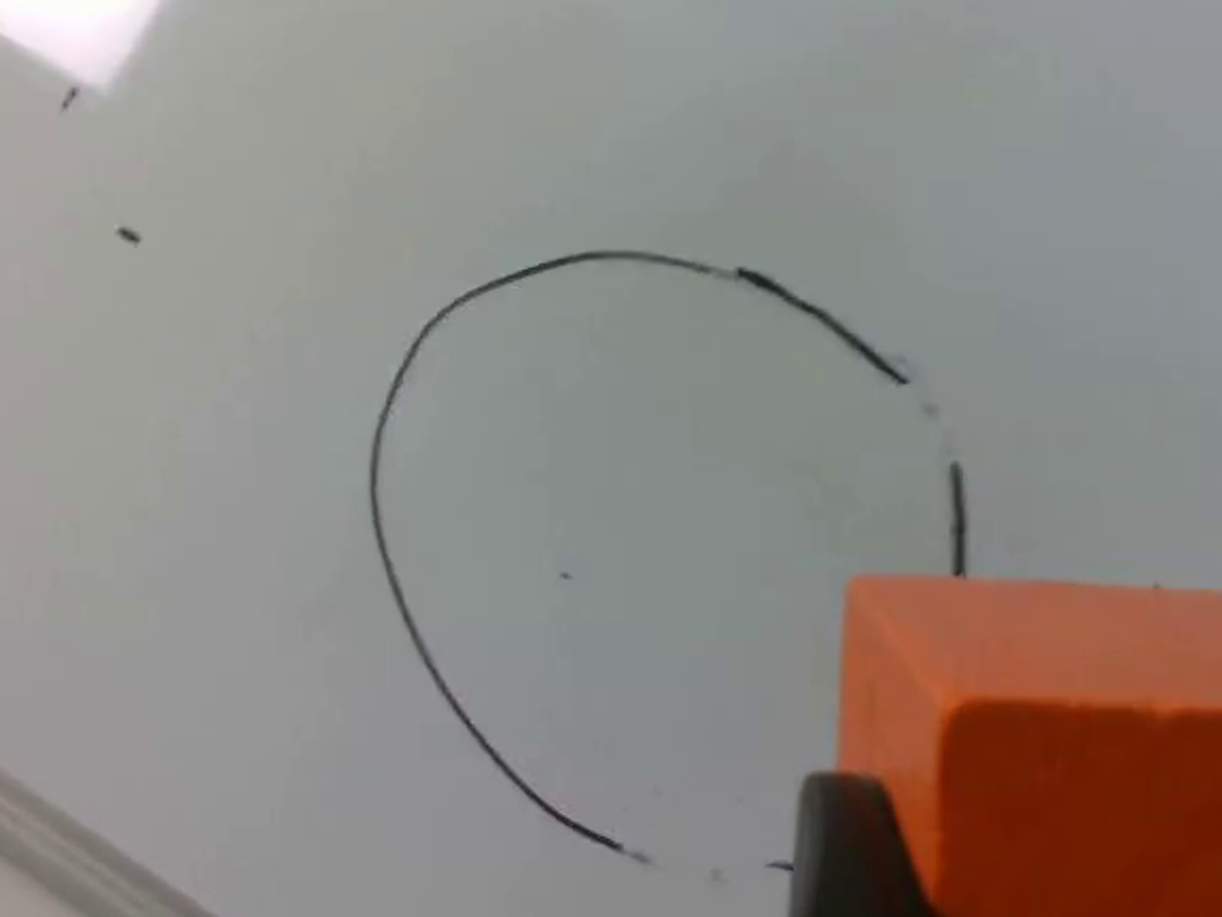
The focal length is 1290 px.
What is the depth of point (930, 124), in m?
0.298
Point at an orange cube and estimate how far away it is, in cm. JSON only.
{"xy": [1125, 784], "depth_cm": 9.0}
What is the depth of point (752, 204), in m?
0.299
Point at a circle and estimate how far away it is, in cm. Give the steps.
Location: (658, 552)
Edge pixels: (500, 770), (784, 289)
Size in pixels = sqrt((784 - 500)^2 + (770 - 289)^2) = 559 px
Actual size ≈ 12.8 cm
Depth = focal length * actual size / size in pixels = 1290 * 12.8 / 559 = 29.5 cm
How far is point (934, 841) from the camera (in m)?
0.092
